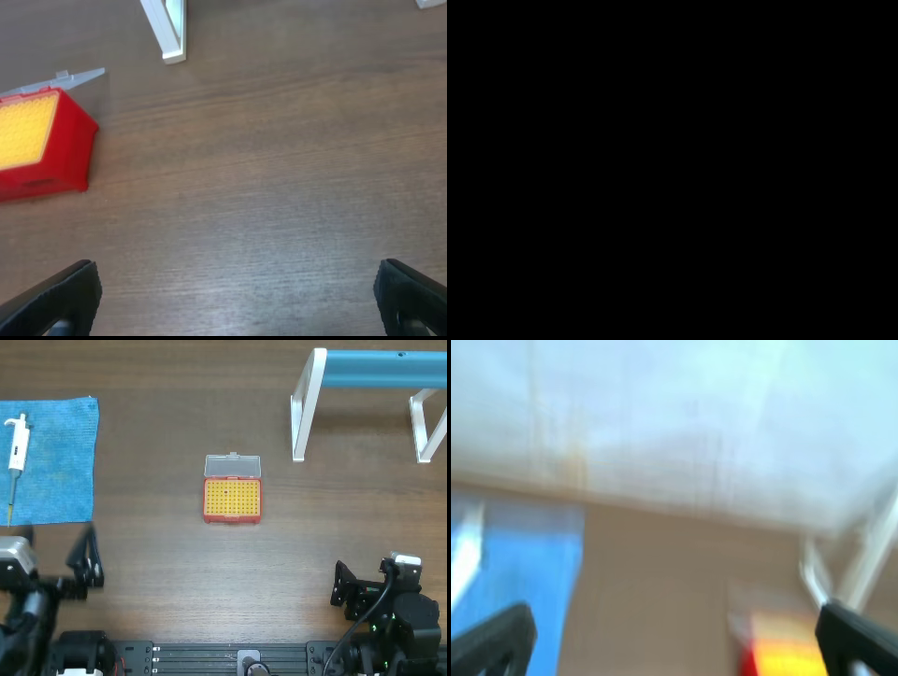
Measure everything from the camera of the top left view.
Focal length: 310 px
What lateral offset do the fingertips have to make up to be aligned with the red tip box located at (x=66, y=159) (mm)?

left 160

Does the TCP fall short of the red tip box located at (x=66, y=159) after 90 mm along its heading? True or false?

True.

